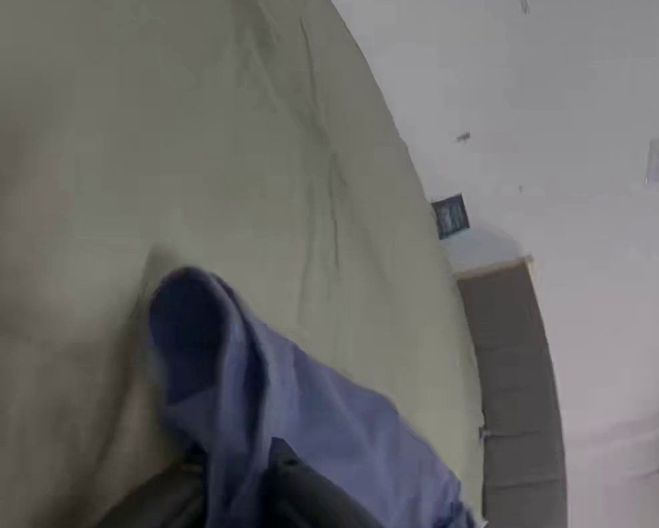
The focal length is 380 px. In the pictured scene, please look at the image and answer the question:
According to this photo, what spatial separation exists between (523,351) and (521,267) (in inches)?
14.06

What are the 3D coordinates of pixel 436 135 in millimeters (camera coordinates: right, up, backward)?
(334, 383, -1091)

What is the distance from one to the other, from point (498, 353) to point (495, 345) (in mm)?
32

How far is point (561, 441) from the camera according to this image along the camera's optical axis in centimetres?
96.0

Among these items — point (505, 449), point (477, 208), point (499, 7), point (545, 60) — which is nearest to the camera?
point (499, 7)

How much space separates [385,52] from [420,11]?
147mm

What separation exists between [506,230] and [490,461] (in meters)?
0.828

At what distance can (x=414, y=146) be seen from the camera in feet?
3.697

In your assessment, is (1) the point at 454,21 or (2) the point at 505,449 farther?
(2) the point at 505,449

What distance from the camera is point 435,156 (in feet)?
3.785

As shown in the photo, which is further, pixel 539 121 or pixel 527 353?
pixel 527 353

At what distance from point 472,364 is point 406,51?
2.989 feet

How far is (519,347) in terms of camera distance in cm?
120.4

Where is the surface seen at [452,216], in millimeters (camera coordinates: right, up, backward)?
(449, 172, -1342)

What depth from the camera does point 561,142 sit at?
3.511 ft

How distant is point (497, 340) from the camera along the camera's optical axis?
1.253 m

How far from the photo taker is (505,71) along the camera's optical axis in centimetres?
91.4

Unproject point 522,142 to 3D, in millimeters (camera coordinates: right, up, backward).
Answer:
(625, 381, -1089)

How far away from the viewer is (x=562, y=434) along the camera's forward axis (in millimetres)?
973

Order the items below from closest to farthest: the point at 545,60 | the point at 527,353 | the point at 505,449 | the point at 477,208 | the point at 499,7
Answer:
the point at 499,7 < the point at 545,60 < the point at 505,449 < the point at 527,353 < the point at 477,208

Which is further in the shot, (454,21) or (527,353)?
(527,353)

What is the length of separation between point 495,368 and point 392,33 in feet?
3.446

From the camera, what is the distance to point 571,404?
2.582 metres
